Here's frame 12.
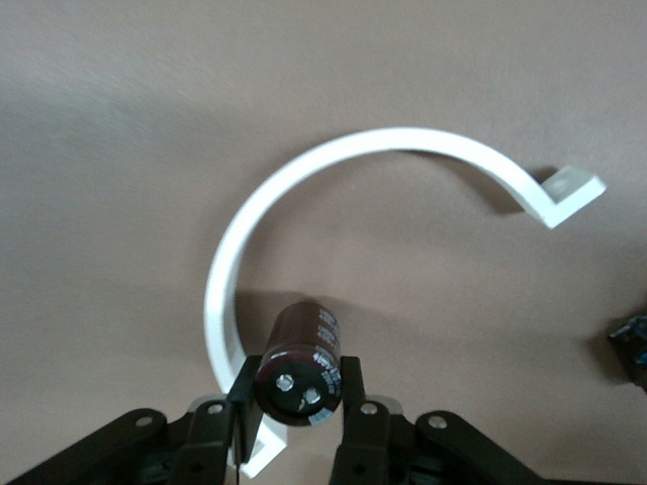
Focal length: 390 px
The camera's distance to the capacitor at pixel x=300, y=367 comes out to 131 millimetres.
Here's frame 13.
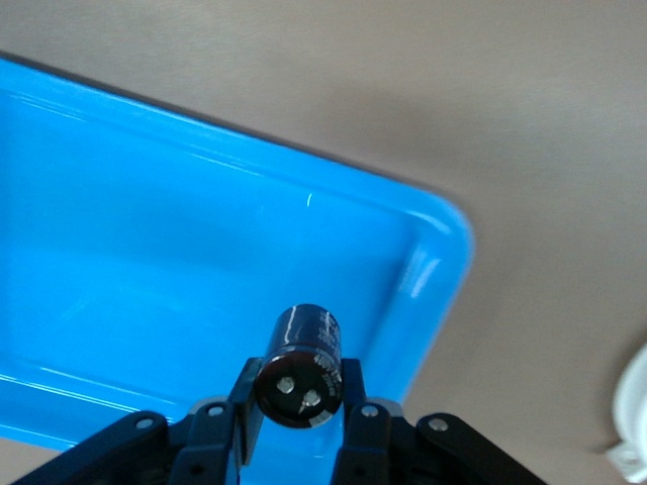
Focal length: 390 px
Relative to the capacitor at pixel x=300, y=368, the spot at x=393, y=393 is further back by 133 millimetres.
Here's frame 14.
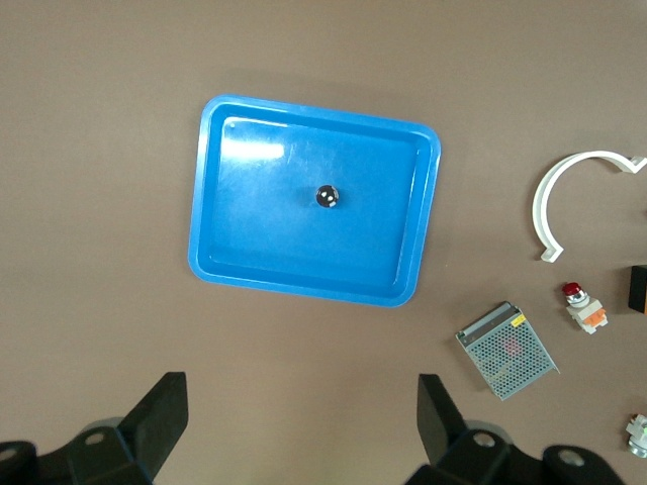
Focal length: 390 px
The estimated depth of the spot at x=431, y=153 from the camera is 546 millimetres.
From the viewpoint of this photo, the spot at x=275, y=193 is 578 millimetres away.
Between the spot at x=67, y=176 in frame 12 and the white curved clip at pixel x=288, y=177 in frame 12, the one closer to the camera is the white curved clip at pixel x=288, y=177 in frame 12.
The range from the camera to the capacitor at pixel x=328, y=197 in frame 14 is 527 millimetres.
